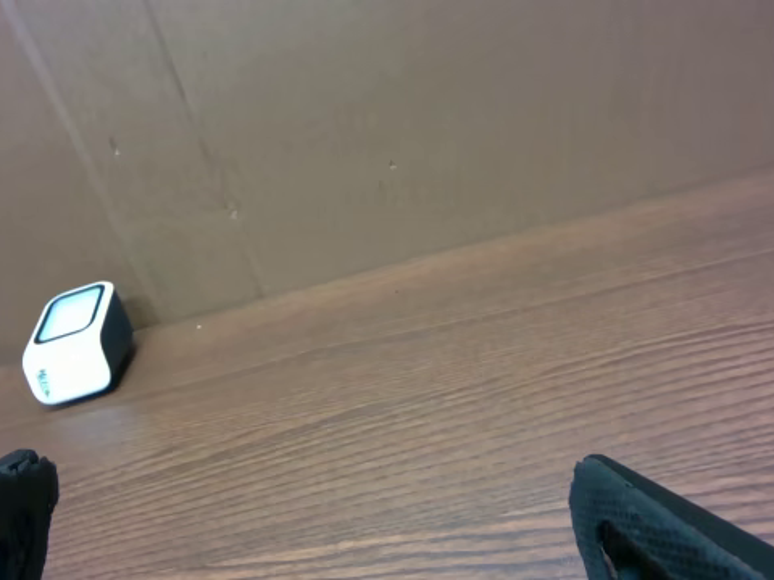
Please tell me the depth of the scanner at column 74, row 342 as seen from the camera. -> ~54.3 cm.
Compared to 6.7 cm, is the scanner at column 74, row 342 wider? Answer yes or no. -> Yes.
